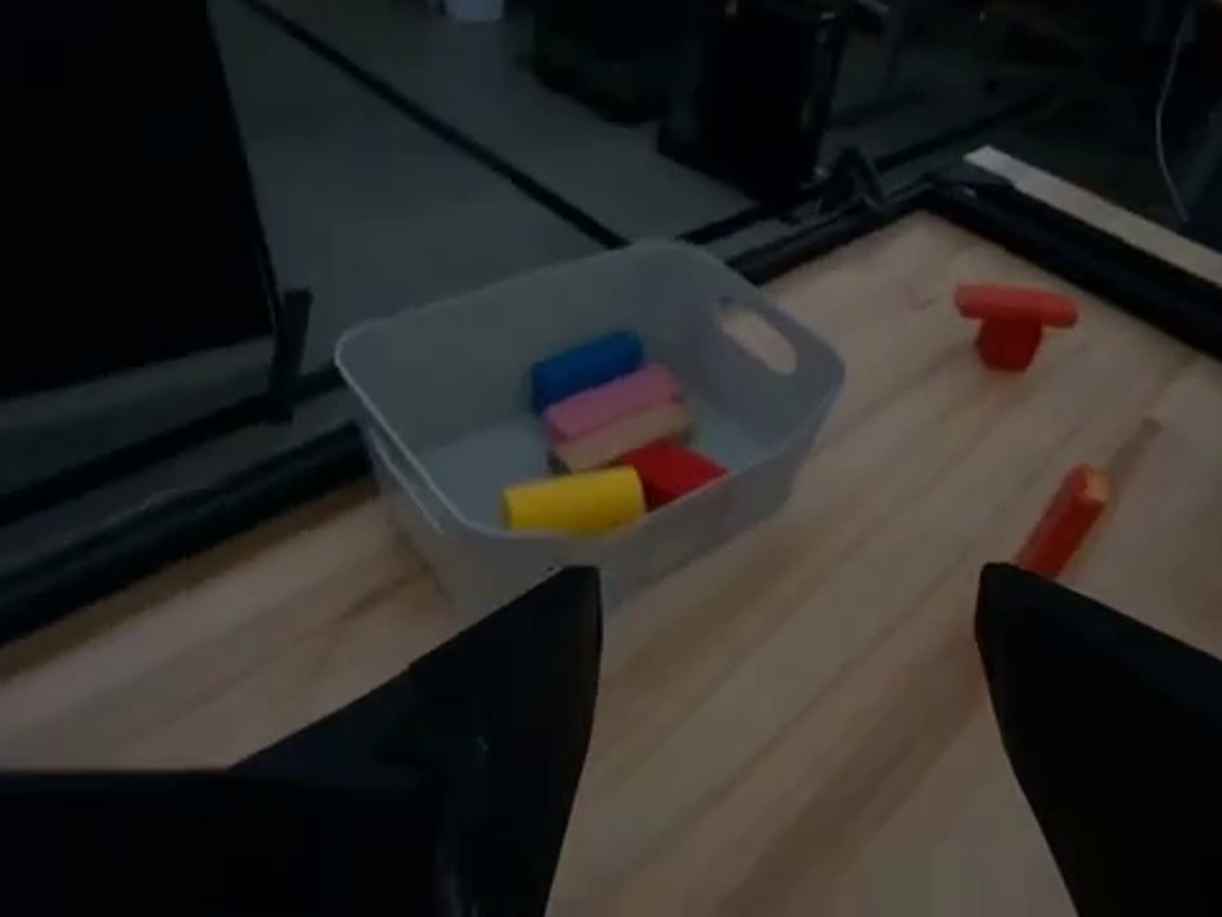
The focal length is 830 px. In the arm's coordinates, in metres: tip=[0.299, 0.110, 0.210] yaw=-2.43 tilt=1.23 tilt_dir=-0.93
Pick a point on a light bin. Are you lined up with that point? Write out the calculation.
Light bin: pixel (591, 411)
Where the gripper would land if lowered straight down: below the image
Error right in the image ≈ -0.043 m
Error up in the image ≈ 0.267 m
Image right, in the arm's axes = (cos(yaw), sin(yaw)) = (cos(-2.43), sin(-2.43)) = (-0.757, -0.653)
Image up, in the arm's axes = (-sin(yaw), cos(yaw)) = (0.653, -0.757)
Move = error right × image right + error up × image up = -0.043 × (-0.757, -0.653) + 0.267 × (0.653, -0.757) = (0.207, -0.174) m
Target = tip + move = (0.299, 0.110) + (0.207, -0.174) = (0.506, -0.064) m
Distance to move = √(0.207² + (-0.174)²) = 0.270 m
Lined up (within 0.02 m)? 0.270 ≥ 0.02, so no
